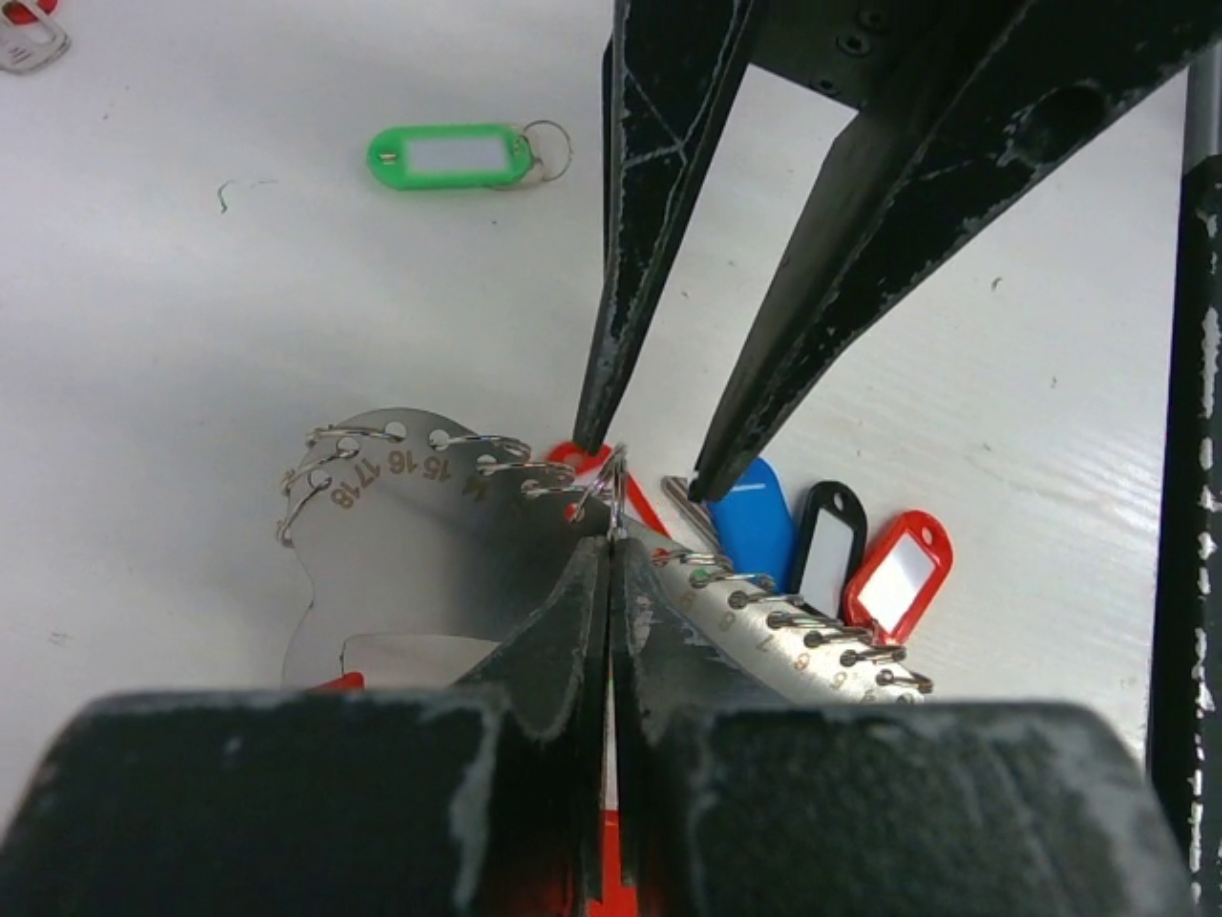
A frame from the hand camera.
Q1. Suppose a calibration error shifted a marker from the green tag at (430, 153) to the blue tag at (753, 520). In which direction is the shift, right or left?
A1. Right

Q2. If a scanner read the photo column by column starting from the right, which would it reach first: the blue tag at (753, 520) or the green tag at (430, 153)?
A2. The blue tag

